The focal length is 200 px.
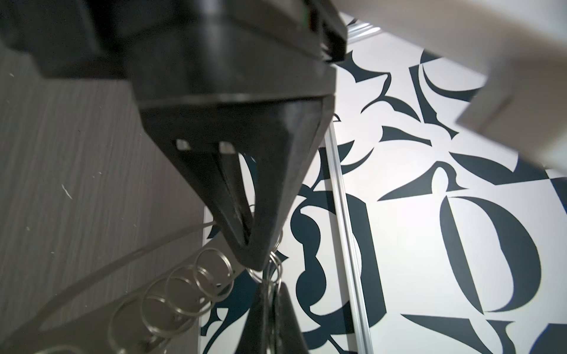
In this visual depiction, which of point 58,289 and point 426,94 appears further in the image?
point 426,94

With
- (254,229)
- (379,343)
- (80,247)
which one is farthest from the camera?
(379,343)

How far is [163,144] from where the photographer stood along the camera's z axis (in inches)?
3.15

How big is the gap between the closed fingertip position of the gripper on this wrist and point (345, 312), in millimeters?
471

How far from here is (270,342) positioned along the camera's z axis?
67 mm

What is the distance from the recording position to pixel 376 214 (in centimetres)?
48.6

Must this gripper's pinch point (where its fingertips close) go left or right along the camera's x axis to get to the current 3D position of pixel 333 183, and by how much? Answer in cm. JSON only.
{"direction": "right", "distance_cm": 16.0}

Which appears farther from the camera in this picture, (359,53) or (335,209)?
(359,53)

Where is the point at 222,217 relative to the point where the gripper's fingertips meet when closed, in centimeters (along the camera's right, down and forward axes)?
(-2.2, -3.4, -0.1)

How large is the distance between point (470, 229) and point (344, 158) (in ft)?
0.971

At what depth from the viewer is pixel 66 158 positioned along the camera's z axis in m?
0.317

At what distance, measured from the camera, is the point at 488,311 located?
378 mm

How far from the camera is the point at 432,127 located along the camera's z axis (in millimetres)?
489

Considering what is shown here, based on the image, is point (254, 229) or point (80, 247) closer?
point (254, 229)

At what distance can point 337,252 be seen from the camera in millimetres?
498

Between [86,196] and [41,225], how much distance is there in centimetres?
6.5

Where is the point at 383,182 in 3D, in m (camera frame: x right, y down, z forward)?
(0.282, 0.008, 0.498)

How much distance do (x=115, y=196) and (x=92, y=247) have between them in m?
0.089

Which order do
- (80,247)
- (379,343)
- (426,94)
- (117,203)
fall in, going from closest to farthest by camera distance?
(80,247), (117,203), (379,343), (426,94)

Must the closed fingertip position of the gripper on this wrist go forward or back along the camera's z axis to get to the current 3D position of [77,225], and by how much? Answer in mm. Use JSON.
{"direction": "forward", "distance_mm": 223}

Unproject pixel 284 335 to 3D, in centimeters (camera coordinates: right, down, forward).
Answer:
(0.4, 4.6, 6.3)

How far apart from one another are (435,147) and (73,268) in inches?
29.41

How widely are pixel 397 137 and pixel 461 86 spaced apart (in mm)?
184

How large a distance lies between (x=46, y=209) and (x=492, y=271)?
777mm

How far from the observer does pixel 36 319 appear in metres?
0.261

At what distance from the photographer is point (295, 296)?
19.99 inches

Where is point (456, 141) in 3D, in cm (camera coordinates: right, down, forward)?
(43.4, -8.2, 46.4)
